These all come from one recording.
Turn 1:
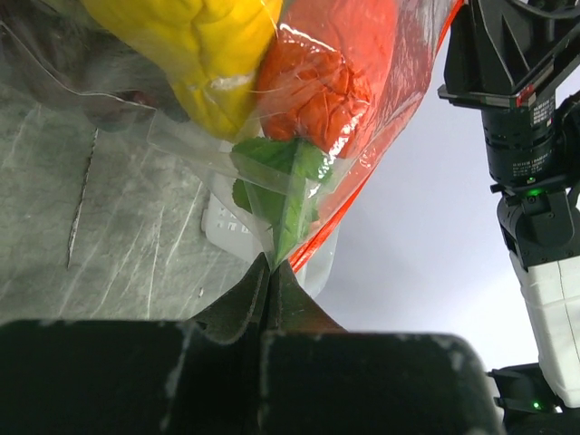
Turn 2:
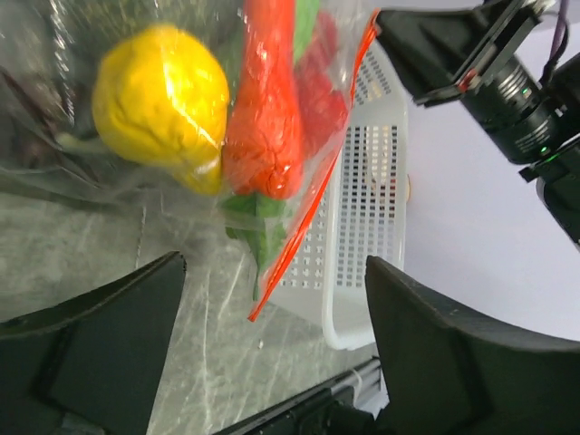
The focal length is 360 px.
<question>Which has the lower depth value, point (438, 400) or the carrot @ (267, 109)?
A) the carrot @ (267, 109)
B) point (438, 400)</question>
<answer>B</answer>
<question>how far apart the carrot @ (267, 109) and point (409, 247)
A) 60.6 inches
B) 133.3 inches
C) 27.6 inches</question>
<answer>C</answer>
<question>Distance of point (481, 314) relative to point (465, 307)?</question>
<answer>0.2 inches</answer>
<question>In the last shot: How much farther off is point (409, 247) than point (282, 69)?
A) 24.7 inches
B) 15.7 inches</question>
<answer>A</answer>
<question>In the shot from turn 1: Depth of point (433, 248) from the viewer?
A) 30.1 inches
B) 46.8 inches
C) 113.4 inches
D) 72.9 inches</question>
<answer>A</answer>
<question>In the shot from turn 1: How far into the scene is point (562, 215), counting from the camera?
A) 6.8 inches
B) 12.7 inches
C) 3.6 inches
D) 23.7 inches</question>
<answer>B</answer>
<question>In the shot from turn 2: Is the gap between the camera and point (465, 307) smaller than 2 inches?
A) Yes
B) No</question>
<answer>B</answer>
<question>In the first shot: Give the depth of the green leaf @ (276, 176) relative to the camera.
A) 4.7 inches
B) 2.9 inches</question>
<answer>A</answer>
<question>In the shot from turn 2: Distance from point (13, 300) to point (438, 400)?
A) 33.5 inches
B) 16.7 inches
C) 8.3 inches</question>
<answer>C</answer>
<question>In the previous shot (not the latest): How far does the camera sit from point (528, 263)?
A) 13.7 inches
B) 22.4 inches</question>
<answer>A</answer>
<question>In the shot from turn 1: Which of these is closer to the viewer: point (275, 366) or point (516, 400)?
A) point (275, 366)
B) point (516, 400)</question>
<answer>A</answer>
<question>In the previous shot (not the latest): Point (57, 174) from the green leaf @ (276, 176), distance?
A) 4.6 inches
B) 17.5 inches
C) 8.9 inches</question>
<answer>A</answer>
